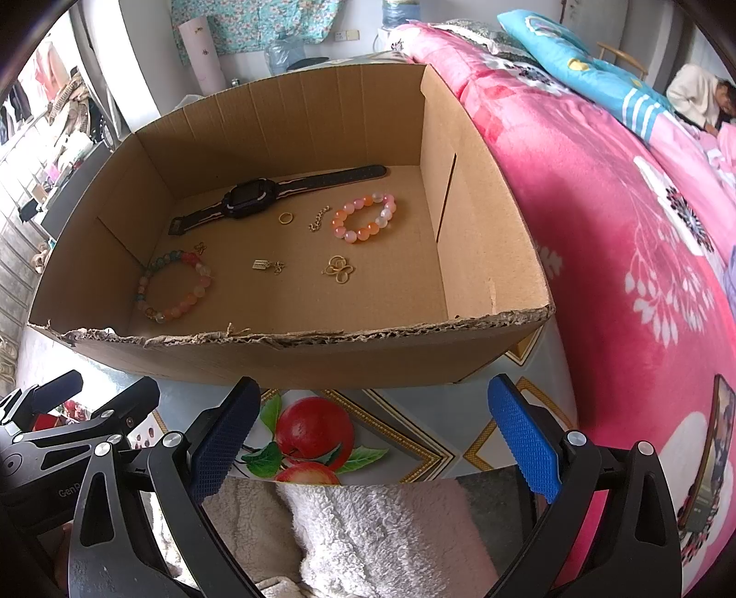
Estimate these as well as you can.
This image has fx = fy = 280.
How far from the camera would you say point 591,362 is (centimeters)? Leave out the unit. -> 19.2
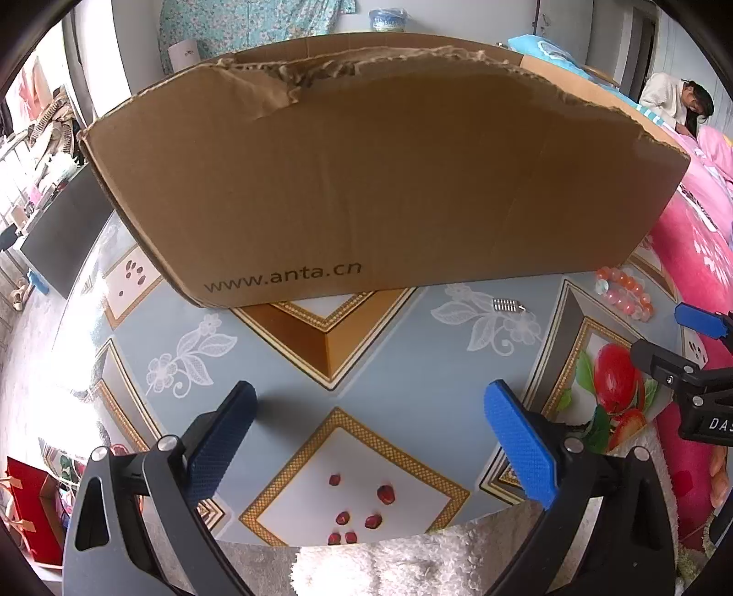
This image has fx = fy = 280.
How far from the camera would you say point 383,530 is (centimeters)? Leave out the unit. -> 8.9
